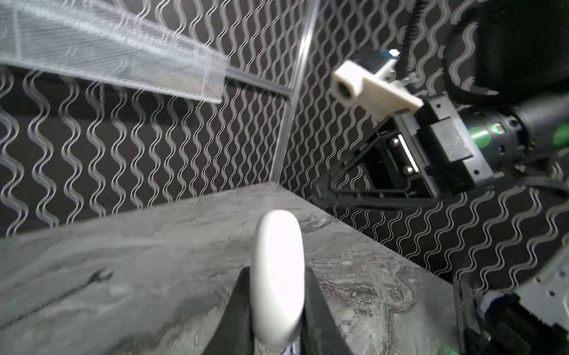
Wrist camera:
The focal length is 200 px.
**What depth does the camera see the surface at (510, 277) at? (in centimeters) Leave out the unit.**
51.7

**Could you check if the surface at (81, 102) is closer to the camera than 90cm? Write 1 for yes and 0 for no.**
1

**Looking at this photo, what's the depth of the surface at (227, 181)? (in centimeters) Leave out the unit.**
79.1

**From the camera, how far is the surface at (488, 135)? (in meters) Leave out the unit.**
0.142

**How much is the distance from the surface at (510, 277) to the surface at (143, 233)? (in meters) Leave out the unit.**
0.924

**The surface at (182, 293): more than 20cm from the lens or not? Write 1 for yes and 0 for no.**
1

